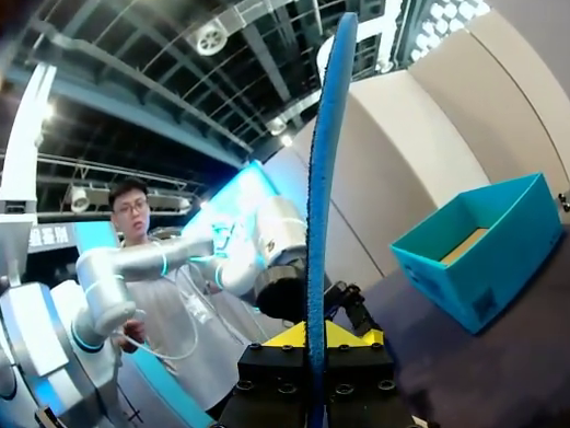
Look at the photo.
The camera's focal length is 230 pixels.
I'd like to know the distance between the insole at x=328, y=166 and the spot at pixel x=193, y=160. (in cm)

636.7 centimetres

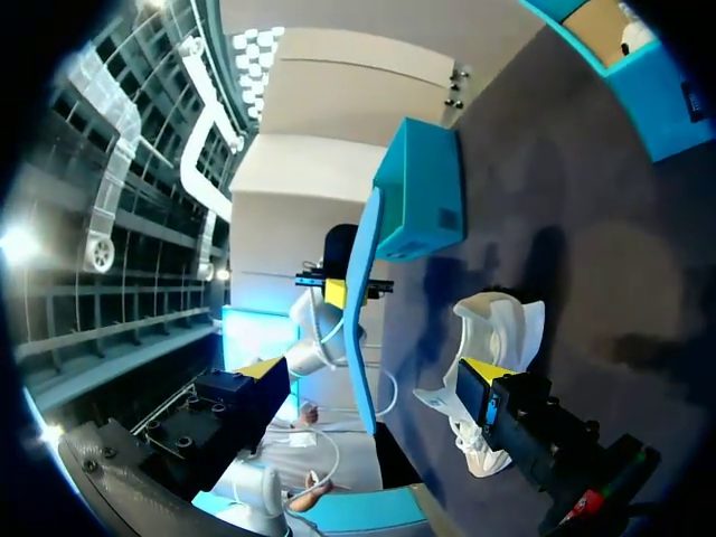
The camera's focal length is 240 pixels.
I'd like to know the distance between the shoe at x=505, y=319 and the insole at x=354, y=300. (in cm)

18.1 centimetres

